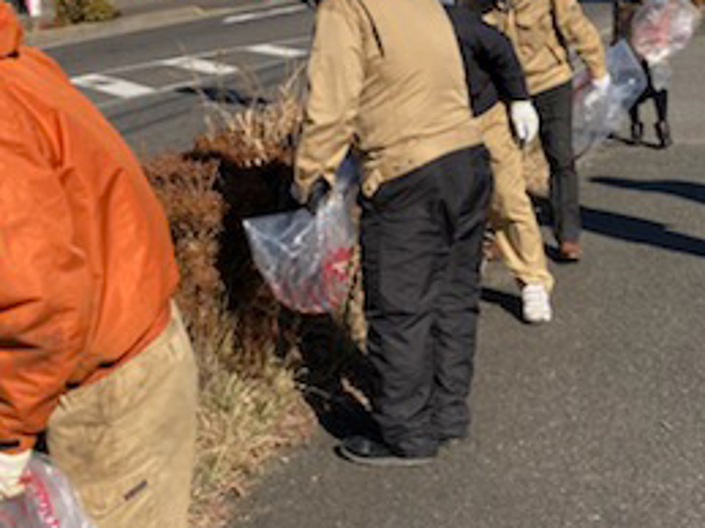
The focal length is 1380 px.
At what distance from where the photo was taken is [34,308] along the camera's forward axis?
2.38 meters

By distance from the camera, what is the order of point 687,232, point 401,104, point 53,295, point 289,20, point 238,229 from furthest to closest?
1. point 289,20
2. point 687,232
3. point 238,229
4. point 401,104
5. point 53,295

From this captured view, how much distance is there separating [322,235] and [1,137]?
7.69 ft

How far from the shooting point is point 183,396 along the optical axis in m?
2.82

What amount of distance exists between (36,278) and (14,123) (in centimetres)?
28

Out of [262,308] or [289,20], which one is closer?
[262,308]

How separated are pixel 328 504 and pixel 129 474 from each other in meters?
1.61

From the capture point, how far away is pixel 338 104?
4304mm

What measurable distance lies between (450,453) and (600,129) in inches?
138

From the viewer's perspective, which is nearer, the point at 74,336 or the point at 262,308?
the point at 74,336

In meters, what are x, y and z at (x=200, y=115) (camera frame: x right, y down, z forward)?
(-1.45, -1.42, 13.27)

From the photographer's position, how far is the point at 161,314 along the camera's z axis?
2.75 meters

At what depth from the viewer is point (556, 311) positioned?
6206 mm

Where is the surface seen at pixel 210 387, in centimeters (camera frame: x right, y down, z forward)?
(-48, 42, 484)

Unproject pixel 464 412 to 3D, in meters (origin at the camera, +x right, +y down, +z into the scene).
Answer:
(0.38, 0.49, 4.64)

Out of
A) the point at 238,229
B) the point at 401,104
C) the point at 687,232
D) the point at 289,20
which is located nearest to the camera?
the point at 401,104

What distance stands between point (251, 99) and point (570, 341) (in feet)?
8.02

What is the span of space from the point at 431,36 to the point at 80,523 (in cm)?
223

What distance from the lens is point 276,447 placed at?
4.75 metres

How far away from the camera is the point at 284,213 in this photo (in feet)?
16.4

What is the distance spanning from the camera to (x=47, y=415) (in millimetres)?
2542

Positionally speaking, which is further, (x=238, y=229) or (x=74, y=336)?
(x=238, y=229)

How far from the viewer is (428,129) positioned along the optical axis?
4.39 meters
